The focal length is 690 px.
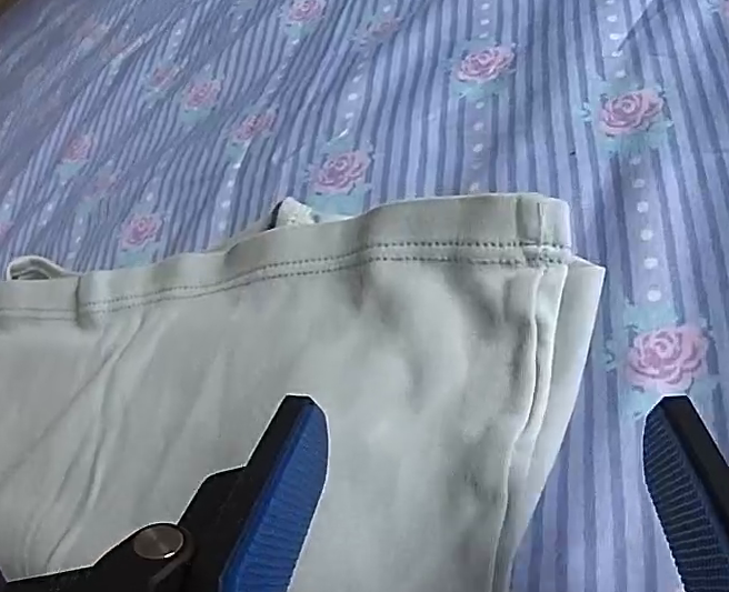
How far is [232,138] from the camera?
0.957 ft

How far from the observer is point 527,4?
0.255 m

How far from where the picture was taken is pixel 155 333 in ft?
0.781

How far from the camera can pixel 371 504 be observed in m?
0.164

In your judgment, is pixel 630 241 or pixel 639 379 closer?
pixel 639 379

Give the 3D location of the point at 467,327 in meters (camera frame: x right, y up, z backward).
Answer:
(0.027, -0.008, -0.176)

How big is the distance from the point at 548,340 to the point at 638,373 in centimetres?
2.4

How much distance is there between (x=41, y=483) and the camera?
23.1 centimetres

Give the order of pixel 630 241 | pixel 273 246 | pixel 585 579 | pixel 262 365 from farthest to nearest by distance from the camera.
1. pixel 273 246
2. pixel 262 365
3. pixel 630 241
4. pixel 585 579

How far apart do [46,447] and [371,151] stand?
16.7 centimetres

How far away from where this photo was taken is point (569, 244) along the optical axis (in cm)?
17.6

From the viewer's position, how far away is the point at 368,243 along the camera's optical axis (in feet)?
0.655

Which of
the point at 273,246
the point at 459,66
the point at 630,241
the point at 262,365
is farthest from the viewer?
the point at 459,66

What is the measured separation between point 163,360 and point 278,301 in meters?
0.049

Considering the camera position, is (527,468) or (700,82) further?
(700,82)

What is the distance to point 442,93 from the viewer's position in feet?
0.802

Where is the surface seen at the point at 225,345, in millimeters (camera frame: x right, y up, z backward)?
(-44, -16, -214)

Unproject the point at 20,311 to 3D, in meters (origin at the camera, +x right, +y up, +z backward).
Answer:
(-0.163, -0.011, -0.294)

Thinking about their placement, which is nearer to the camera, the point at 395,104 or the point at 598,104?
the point at 598,104

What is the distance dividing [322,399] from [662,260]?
99 millimetres

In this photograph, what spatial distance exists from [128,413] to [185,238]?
0.080 m

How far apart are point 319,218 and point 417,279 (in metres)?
0.064

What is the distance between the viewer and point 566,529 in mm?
146
